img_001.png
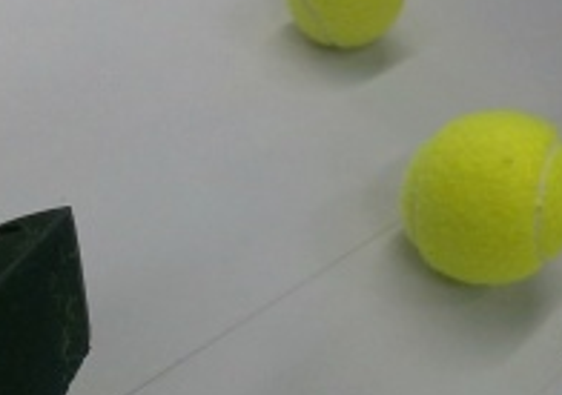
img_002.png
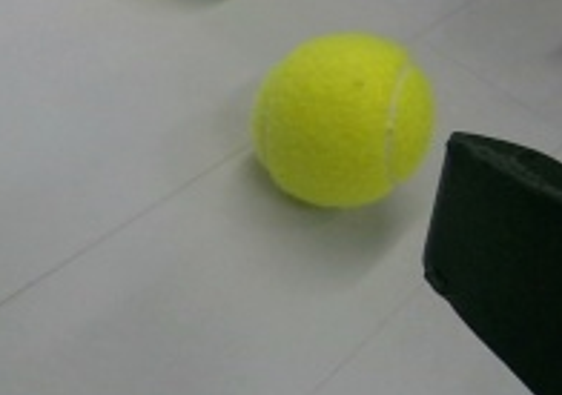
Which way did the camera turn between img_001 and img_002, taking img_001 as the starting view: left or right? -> Right
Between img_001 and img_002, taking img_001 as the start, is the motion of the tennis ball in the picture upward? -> Yes
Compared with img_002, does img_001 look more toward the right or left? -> Left
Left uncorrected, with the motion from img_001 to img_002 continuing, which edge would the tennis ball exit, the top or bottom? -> Top
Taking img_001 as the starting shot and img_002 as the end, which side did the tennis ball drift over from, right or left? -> Right
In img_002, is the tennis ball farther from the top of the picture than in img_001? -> No
